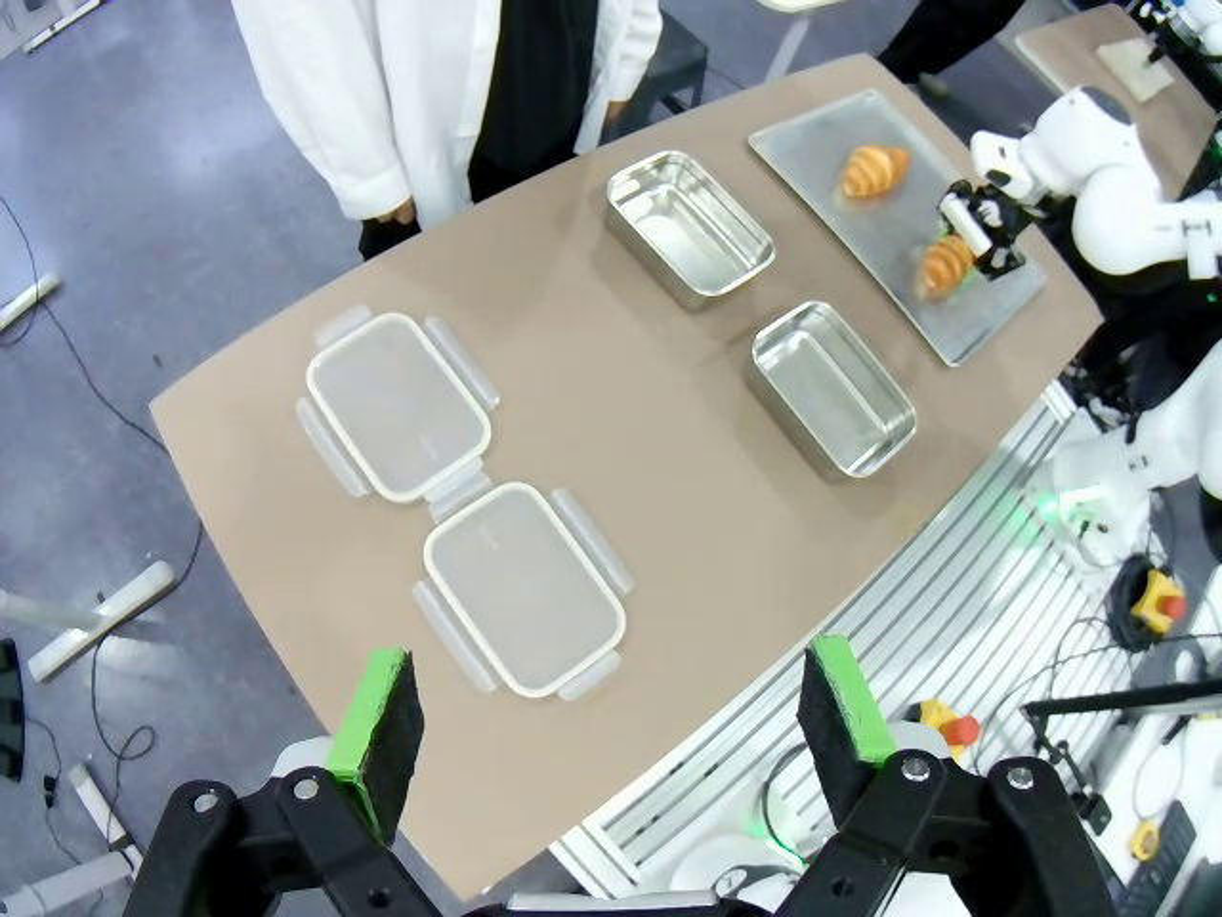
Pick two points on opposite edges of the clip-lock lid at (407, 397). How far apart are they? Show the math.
Physical size ≈ 13.1 cm
Opposite edges: (344, 444), (449, 367)
Apparent size = √((449 - 344)² + (444 - 367)²) = 130 px
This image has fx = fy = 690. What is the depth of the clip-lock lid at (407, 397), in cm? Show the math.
Distance from the camera = focal length × physical size / apparent size = 690 × 13.1 / 130 = 69.5 cm
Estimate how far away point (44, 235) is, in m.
1.539
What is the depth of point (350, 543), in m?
0.623
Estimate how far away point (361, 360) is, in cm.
67.3
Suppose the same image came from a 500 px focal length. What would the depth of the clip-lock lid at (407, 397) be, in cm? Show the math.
Distance from the camera = focal length × physical size / apparent size = 500 × 13.1 / 130 = 50.4 cm
